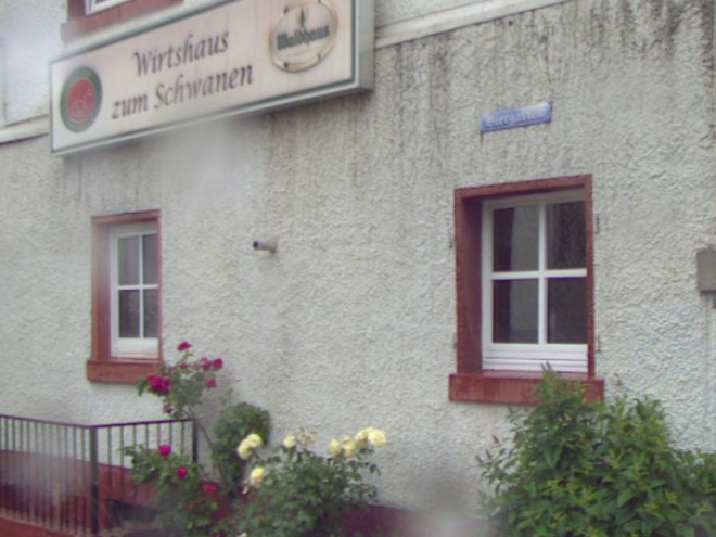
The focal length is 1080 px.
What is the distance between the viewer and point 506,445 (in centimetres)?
601

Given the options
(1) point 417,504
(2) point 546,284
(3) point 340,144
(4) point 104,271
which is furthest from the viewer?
(4) point 104,271

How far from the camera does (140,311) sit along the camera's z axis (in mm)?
8723

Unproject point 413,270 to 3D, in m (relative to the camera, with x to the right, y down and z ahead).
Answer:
(0.33, 0.02, 6.50)

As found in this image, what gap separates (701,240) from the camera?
531cm

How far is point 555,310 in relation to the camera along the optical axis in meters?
6.12

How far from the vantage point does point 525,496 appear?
209 inches

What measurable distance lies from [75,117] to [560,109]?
451 centimetres

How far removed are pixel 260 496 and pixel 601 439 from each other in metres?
1.91

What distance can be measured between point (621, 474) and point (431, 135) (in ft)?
7.66

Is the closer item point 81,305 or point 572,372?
point 572,372

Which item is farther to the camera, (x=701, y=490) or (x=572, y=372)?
(x=572, y=372)

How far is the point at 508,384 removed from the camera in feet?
19.6

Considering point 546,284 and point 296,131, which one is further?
point 296,131

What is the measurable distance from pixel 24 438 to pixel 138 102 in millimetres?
3293

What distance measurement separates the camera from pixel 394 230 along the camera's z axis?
6599 mm

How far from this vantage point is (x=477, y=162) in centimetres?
620

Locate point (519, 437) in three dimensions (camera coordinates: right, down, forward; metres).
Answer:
(0.83, 0.84, 5.57)

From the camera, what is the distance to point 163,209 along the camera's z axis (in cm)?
819

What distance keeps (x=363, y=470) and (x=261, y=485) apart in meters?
0.78

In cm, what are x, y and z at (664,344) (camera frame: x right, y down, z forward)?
(153, 37, 543)

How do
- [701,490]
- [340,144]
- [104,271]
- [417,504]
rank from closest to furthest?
1. [701,490]
2. [417,504]
3. [340,144]
4. [104,271]

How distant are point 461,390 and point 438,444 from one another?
1.25 feet
